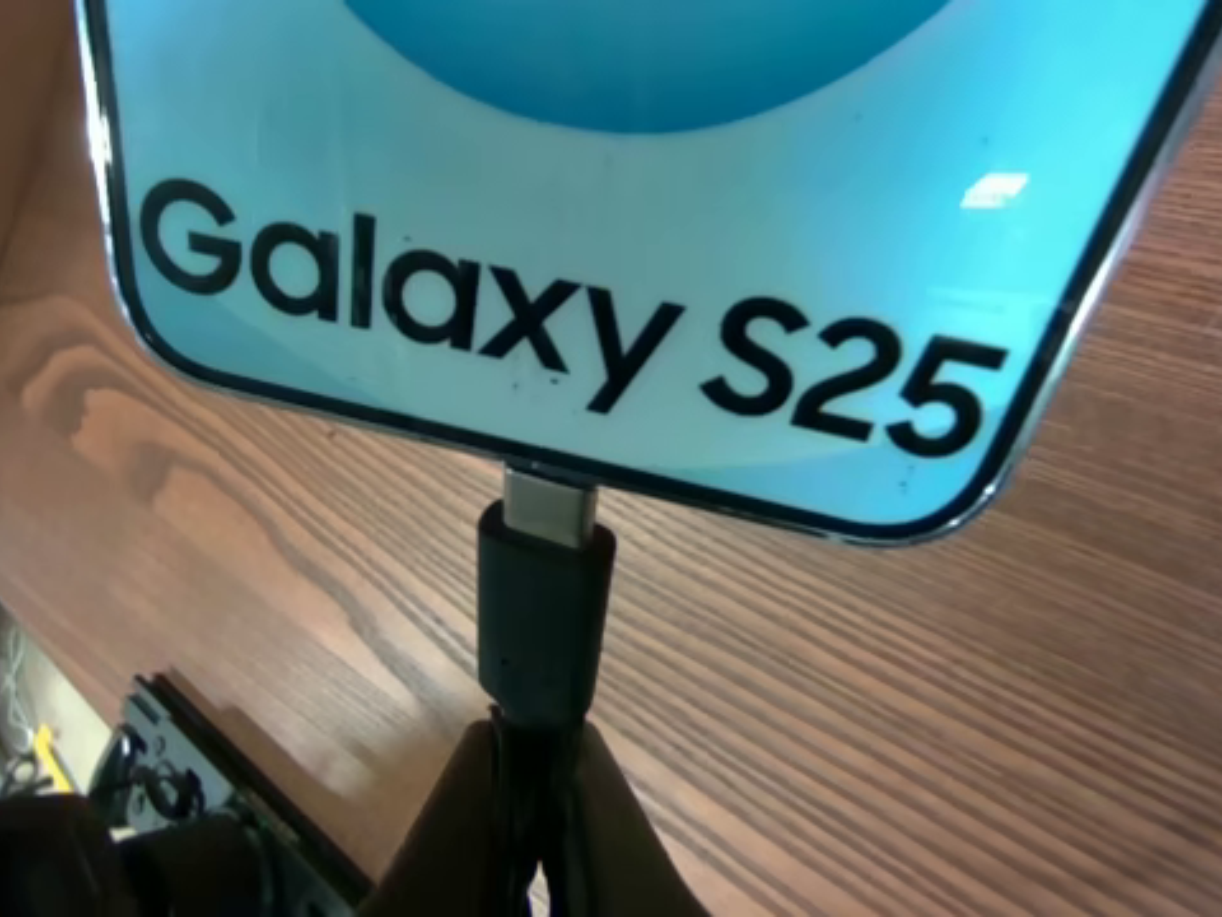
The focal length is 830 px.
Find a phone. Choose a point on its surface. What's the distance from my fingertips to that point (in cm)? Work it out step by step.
Where the fingertips would meet: at (532, 759), depth ≈ 9.5 cm
Phone: at (670, 250), depth ≈ 5.7 cm
Ahead = object depth - fingertip depth = 5.7 - 9.5 = -3.8 cm
Right of the fingertips ≈ 1.0 cm
Down from the fingertips ≈ -4.9 cm
Total distance = √(ahead² + right² + down²) = √((-3.8)² + 1.0² + (-4.9)²) = 6.3 cm
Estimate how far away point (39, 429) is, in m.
0.649
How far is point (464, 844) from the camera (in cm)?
6.5
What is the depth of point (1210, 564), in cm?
24.4
